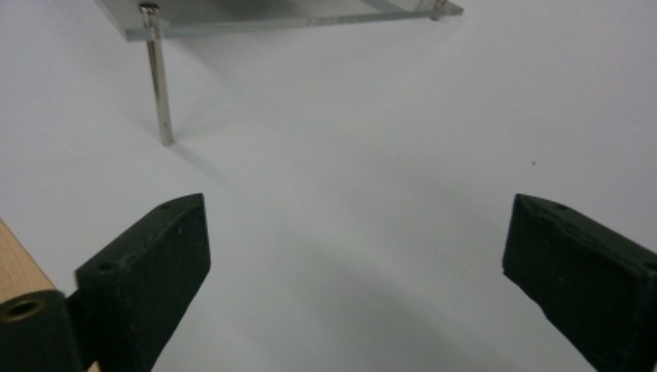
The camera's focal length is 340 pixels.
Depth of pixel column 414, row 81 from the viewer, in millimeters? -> 216
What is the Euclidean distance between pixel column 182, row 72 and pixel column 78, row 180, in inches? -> 3.6
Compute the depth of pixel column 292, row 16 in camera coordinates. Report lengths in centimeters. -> 26.0
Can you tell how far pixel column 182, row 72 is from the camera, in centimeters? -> 21.5
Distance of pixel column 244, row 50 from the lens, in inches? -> 9.1
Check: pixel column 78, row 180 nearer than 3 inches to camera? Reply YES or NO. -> NO
